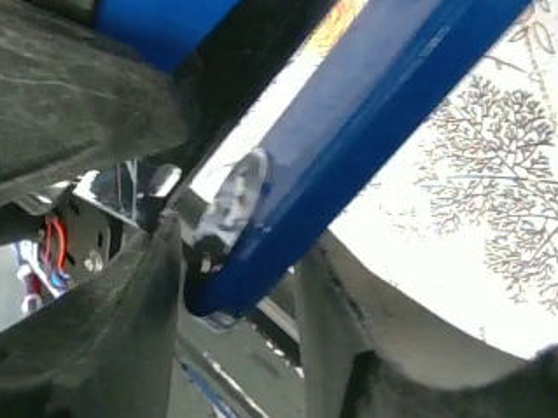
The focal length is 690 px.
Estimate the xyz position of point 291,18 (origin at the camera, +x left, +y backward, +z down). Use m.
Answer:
(-0.002, -0.104, -0.029)

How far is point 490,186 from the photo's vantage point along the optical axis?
0.746ft

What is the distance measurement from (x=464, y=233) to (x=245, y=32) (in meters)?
0.155

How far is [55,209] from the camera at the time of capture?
45.8 centimetres

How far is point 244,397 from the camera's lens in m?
0.354

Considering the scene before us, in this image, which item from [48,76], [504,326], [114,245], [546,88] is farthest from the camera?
[114,245]

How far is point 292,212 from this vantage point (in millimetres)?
109

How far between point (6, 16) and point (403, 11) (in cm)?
5.7

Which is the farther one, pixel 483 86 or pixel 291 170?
pixel 483 86

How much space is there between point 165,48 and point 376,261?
188 millimetres

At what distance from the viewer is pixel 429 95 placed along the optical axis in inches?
3.82

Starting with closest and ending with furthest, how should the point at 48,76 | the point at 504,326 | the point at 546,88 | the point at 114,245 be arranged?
the point at 48,76 < the point at 546,88 < the point at 504,326 < the point at 114,245

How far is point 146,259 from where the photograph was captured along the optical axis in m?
0.114

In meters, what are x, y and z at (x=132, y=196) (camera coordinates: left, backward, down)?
(0.027, -0.125, -0.002)

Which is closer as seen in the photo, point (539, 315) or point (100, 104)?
point (100, 104)

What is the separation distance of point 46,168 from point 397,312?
0.180 feet

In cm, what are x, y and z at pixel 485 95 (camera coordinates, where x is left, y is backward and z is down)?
(-6.6, -22.1, -3.7)

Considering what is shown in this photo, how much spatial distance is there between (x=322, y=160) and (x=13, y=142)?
0.151 ft

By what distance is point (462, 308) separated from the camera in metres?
0.247

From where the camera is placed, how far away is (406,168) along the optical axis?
0.821 ft

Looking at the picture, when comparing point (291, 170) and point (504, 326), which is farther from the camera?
point (504, 326)

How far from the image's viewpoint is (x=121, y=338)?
83mm

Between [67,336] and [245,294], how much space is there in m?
0.040
